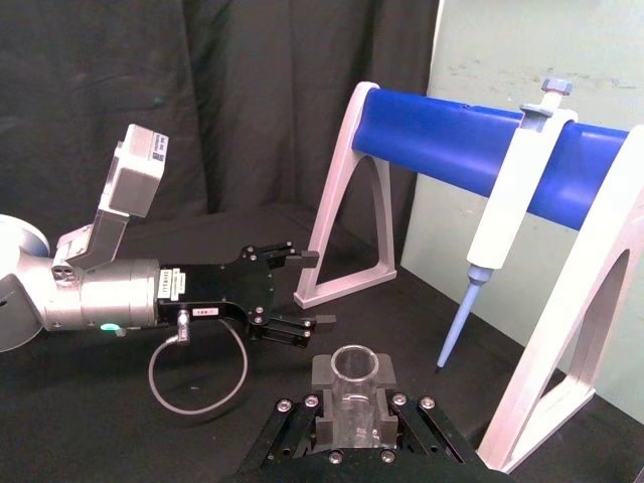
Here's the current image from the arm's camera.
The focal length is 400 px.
From the lens, pixel [121, 365] is about 41.1 cm away.
The camera is separated from pixel [545, 124] by 26.5 cm.
Going straight from pixel [315, 256] to pixel [494, 424] covers 21.5 cm.
